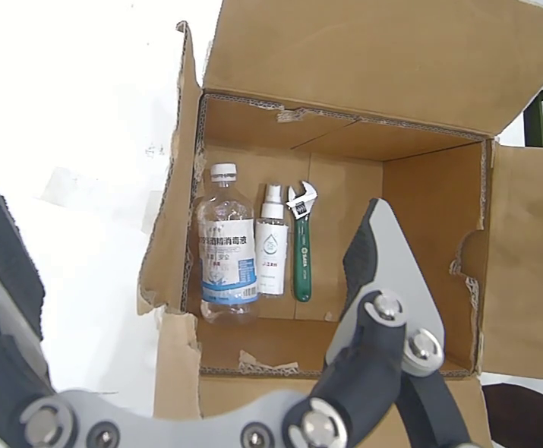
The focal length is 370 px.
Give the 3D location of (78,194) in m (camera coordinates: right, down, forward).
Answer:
(-0.228, -0.034, 0.398)

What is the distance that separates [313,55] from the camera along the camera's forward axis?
0.291 metres

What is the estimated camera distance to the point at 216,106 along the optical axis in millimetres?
325

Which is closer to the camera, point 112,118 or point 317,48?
point 317,48

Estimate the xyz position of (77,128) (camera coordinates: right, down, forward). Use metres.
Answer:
(-0.231, -0.114, 0.394)

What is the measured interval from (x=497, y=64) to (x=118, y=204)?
0.399 meters

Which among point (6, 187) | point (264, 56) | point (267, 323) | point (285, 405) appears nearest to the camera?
point (285, 405)

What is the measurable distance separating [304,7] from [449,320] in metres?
0.345

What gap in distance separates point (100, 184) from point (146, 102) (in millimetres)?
120

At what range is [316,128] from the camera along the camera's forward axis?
38.8cm

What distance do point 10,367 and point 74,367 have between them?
415 mm

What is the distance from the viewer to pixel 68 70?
38.6 centimetres

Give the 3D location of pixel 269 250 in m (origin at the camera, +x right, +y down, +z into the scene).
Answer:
(-0.003, 0.032, 0.448)

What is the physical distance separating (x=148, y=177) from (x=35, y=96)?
171 millimetres

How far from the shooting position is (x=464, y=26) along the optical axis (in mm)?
298

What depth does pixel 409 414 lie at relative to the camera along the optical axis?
9.1 centimetres

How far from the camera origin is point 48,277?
0.387m

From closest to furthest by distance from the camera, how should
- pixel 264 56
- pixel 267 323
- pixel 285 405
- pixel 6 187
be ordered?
pixel 285 405
pixel 264 56
pixel 6 187
pixel 267 323

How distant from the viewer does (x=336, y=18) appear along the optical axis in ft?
0.885

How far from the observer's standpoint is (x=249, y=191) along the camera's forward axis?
47.5 cm

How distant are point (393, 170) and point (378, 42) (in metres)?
0.260

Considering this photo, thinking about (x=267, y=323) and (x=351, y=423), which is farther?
(x=267, y=323)

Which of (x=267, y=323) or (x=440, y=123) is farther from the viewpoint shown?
(x=267, y=323)
